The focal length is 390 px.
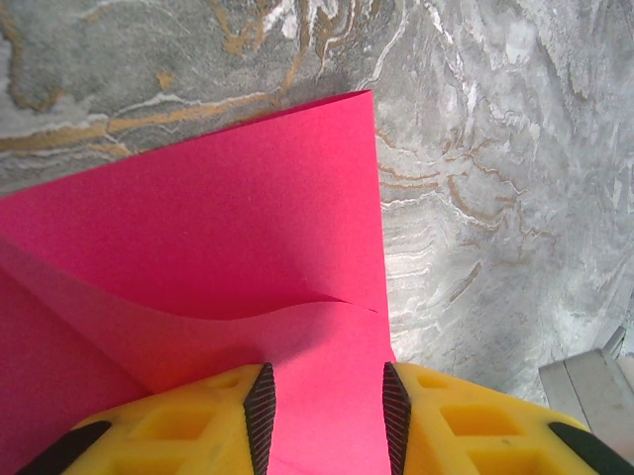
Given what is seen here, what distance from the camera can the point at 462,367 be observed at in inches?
6.98

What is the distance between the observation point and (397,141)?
0.11 m

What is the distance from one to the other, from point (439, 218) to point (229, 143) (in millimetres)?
84

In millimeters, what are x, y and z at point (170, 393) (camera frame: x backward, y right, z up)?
(-73, -28, -29)

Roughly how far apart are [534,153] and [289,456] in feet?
0.52

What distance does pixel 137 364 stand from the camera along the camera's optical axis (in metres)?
0.07

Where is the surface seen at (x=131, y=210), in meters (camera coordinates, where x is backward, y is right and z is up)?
(-0.063, -0.031, 0.005)

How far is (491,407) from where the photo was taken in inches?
2.67

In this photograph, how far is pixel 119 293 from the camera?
0.07m

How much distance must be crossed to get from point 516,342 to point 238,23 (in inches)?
8.76

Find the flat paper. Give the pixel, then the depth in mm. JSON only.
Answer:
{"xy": [218, 218], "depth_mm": 74}

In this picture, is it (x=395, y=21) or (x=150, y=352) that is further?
(x=395, y=21)

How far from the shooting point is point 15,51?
50 mm

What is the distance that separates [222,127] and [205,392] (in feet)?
0.16

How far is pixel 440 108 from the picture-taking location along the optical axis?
11.7cm

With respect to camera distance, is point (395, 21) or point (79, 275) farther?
point (395, 21)

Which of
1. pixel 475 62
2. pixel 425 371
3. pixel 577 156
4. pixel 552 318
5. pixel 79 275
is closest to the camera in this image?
pixel 79 275

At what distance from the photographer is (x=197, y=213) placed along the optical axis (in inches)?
2.78
